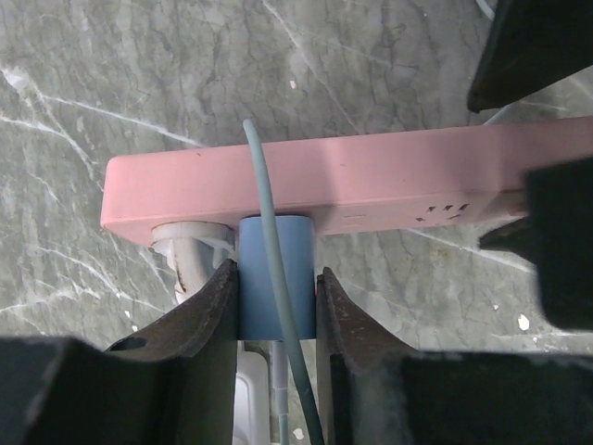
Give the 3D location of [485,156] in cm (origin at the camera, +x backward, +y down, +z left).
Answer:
(-13.4, -2.2, -6.4)

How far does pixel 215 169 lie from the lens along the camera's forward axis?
0.468 feet

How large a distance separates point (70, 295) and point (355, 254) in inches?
7.52

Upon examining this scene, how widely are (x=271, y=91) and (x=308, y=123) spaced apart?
27mm

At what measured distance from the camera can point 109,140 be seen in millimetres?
244

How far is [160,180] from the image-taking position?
0.14 m

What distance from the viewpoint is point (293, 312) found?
12.6cm

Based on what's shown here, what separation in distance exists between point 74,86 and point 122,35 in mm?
45

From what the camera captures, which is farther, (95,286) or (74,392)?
(95,286)

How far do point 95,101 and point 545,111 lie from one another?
0.25 meters

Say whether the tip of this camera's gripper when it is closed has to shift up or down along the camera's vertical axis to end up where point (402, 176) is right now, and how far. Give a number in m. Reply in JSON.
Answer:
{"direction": "up", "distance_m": 0.034}

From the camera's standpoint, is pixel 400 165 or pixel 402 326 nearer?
pixel 400 165

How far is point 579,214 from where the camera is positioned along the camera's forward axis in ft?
0.16

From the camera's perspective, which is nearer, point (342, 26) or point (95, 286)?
point (342, 26)

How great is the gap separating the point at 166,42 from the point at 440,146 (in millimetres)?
172

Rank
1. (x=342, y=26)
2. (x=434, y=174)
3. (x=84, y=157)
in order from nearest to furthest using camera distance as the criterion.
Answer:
(x=434, y=174) < (x=342, y=26) < (x=84, y=157)

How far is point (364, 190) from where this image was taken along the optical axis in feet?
0.45

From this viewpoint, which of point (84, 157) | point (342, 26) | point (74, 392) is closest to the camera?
point (74, 392)

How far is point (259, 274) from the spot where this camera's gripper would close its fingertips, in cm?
2.0

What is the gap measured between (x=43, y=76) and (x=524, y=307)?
31.0 cm

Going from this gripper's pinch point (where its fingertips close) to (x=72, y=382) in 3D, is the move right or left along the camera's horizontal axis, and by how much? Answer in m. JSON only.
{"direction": "left", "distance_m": 0.016}

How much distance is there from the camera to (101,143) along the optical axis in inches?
9.68

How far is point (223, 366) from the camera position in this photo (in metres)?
0.09

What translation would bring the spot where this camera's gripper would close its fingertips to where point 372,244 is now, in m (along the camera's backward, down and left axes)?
(-0.065, -0.007, -0.045)

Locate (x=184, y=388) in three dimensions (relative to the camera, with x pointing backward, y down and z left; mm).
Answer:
(-58, 24, 16)

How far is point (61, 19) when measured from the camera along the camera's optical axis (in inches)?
9.53

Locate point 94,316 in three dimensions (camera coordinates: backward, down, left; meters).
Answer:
(-0.264, 0.062, 0.133)
